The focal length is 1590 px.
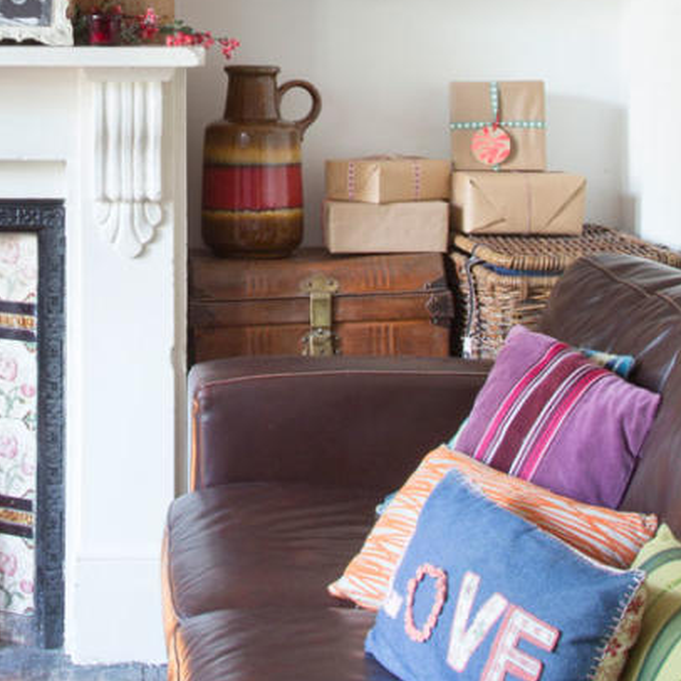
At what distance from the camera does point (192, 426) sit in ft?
8.89

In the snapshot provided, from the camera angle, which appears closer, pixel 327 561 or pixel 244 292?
pixel 327 561

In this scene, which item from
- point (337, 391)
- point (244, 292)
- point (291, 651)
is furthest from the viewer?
point (244, 292)

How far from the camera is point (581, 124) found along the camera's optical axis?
362cm

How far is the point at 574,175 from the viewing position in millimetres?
3341

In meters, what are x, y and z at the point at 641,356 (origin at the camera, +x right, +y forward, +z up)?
(0.43, 2.34, -0.02)

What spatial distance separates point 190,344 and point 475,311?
583mm

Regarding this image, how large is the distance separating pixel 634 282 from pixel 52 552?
130cm

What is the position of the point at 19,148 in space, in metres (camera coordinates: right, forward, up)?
(-0.61, 2.99, 0.37)

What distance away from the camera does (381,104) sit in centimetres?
355

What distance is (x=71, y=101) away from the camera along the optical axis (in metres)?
2.99

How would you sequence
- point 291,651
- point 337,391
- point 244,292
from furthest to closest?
1. point 244,292
2. point 337,391
3. point 291,651

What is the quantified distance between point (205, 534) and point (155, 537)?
680 mm

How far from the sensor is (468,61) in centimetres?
357

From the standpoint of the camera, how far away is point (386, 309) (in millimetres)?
3285

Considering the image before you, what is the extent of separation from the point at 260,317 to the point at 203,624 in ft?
3.77

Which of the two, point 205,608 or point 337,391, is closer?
point 205,608

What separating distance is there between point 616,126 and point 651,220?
270 mm

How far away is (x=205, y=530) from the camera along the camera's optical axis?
2.48 meters

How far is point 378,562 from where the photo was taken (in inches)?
87.9

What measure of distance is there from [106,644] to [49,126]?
3.31 feet

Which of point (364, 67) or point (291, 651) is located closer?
point (291, 651)

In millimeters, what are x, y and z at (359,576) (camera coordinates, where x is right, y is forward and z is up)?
(24, 2233, -320)
